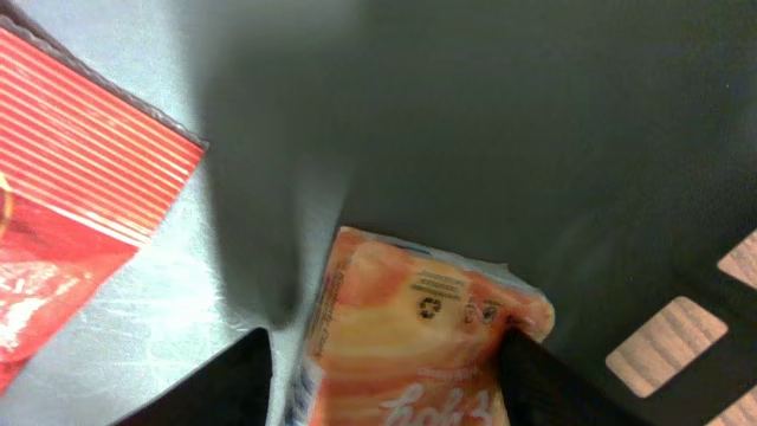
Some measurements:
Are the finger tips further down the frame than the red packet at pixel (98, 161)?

Yes.

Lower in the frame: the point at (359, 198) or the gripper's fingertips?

In the frame, the gripper's fingertips appear lower than the point at (359, 198).

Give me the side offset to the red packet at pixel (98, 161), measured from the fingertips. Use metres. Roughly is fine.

Approximately 0.06 metres left.

